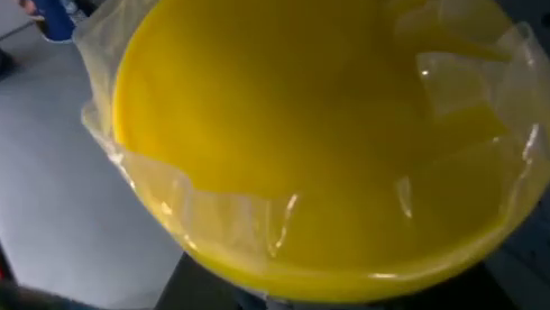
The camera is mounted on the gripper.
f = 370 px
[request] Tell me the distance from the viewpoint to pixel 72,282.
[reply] 10.7 in.
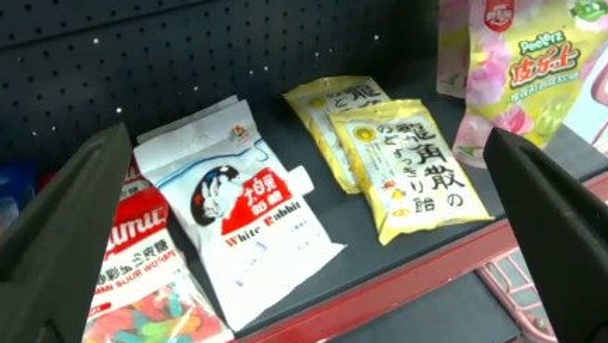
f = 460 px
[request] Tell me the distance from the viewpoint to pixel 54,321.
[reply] 3.1 in.
